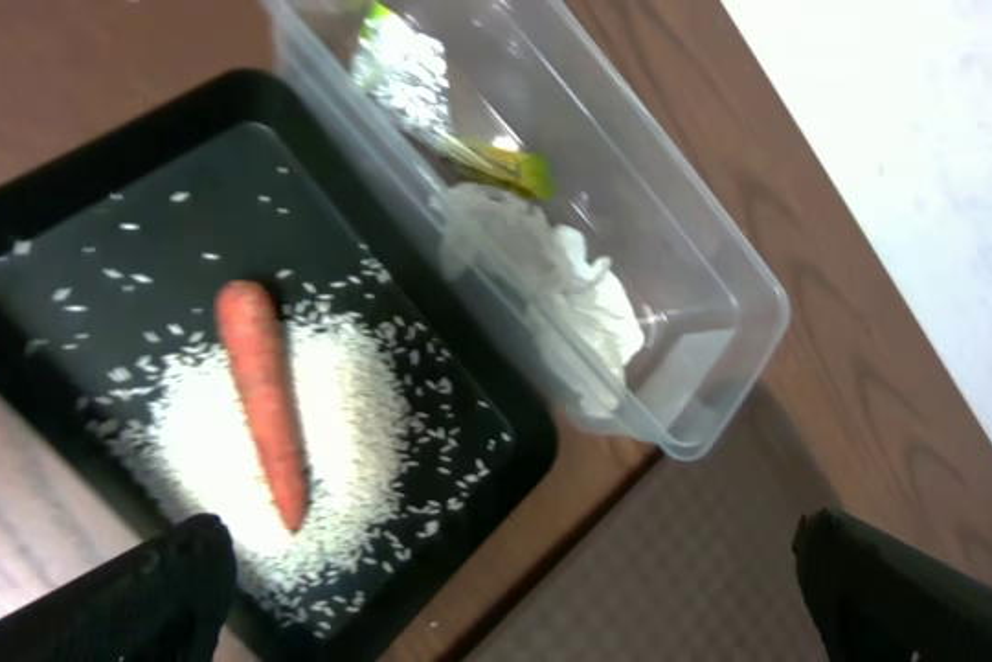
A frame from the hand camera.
The span of the carrot along its longest direction is 13 centimeters.
In camera coordinates, the carrot has a depth of 29 centimeters.
